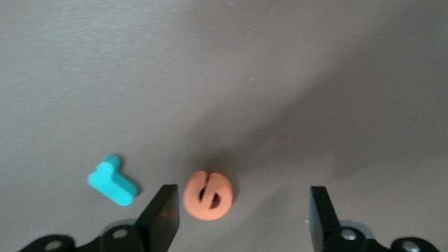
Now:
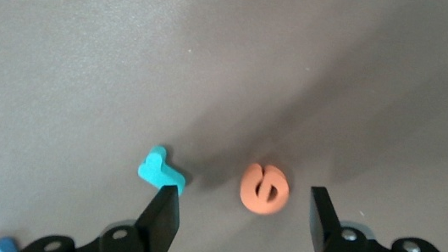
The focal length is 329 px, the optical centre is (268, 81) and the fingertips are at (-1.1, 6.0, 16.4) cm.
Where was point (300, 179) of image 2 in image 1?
[244, 187]
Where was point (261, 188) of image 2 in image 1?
[205, 196]
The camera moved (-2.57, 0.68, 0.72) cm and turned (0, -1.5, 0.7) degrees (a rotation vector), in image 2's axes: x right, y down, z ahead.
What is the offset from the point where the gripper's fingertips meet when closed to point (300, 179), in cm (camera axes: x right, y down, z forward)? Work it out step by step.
Same point in image 1: (244, 187)
Lens distortion: small
With the camera's turn undone = (244, 187) rotated by (0, 1.5, -0.7) degrees = (254, 187)
Parallax in x = 254 - 300 = -46 px
Pixels from centre = 254 - 268 = -14 px
Depth = (focal length * move right - pixels from centre * move ahead) / parallax = (329 * (-2.57) - (-14) * 0.72) / (-46) = (-845.53 - (-10.08)) / (-46) = -835.45 / (-46) = 18.2 cm
Right of the camera = (x - centre x) * depth / focal length = (300 - 268) * 18.2 / 329 = 1.8 cm
Down from the camera = (y - centre y) * depth / focal length = (179 - 81) * 18.2 / 329 = 5.4 cm
From the fingertips = (right, down, depth) - fingertips = (1.8, 5.4, 18.2) - (-1.1, 6.0, 16.4) = (2.9, -0.6, 1.8) cm
Between the fingers? no
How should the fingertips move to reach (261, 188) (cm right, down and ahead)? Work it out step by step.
Same point in image 1: (205, 196)
Lens distortion: small
With the camera's turn undone = (205, 196) rotated by (0, 1.5, -0.7) degrees = (215, 196)
Parallax in x = 215 - 261 = -46 px
Pixels from centre = 215 - 268 = -53 px
Depth = (focal length * move right - pixels from centre * move ahead) / parallax = (329 * (-2.57) - (-53) * 0.72) / (-46) = (-845.53 - (-38.16)) / (-46) = -807.37 / (-46) = 17.6 cm
Right of the camera = (x - centre x) * depth / focal length = (261 - 268) * 17.6 / 329 = -0.4 cm
Down from the camera = (y - centre y) * depth / focal length = (188 - 81) * 17.6 / 329 = 5.7 cm
From the fingertips = (right, down, depth) - fingertips = (-0.4, 5.7, 17.6) - (-1.1, 6.0, 16.4) = (0.7, -0.3, 1.2) cm
Between the fingers? maybe
